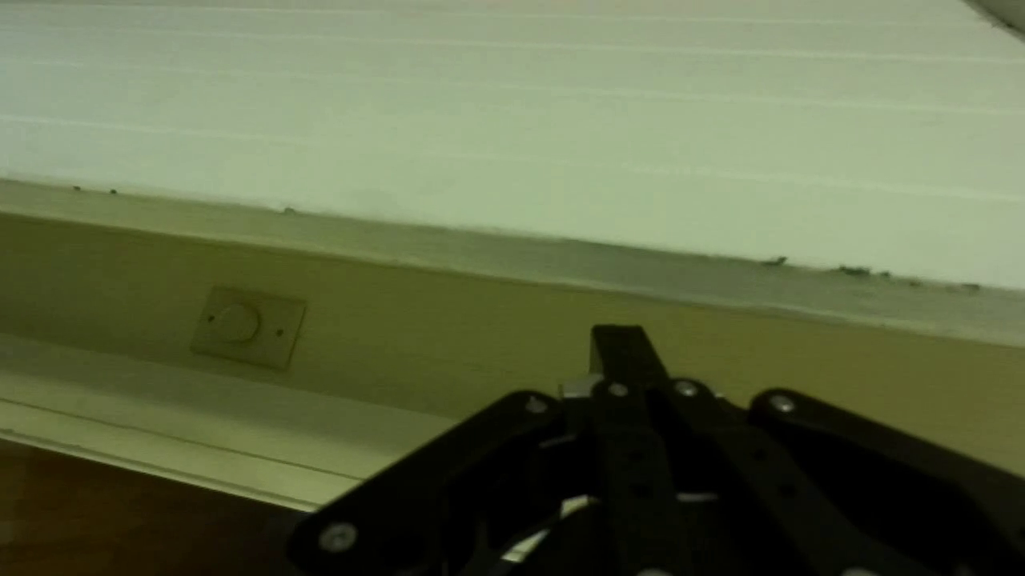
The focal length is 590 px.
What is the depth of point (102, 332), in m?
0.608
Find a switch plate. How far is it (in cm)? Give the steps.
Position in the image: (265, 350)
Endpoints: (241, 360), (255, 292)
Span in pixels = √((255 − 241)² + (360 − 292)²) = 69 px
Actual span ≈ 7.0 cm
Distance from the camera = focal length × actual span / span in pixels = 590 × 7.0 / 69 = 59.9 cm
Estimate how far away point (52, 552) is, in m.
1.579
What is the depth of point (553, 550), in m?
0.085
